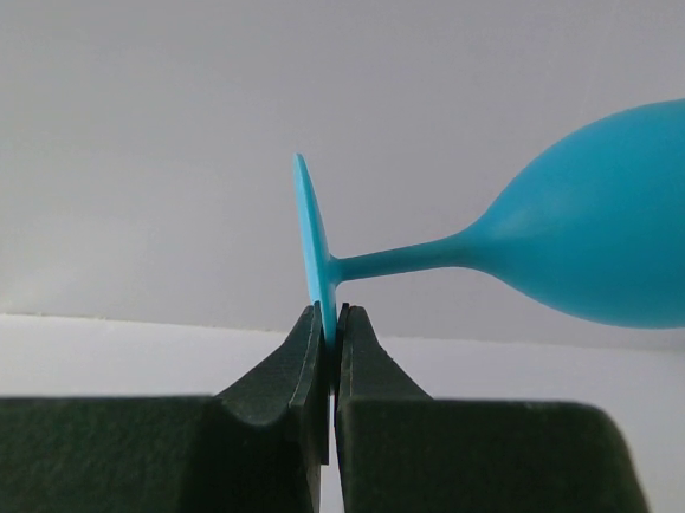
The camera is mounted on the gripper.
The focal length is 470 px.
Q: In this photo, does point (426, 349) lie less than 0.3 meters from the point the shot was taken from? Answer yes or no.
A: no
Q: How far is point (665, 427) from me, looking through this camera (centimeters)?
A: That's 49.0 centimeters.
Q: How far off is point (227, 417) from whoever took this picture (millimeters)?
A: Roughly 41 millimeters.
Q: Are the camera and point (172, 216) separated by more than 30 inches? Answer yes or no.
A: no
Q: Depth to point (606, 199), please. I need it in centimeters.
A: Its depth is about 13.5 centimeters.
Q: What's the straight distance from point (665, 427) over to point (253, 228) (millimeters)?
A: I get 509 millimeters.
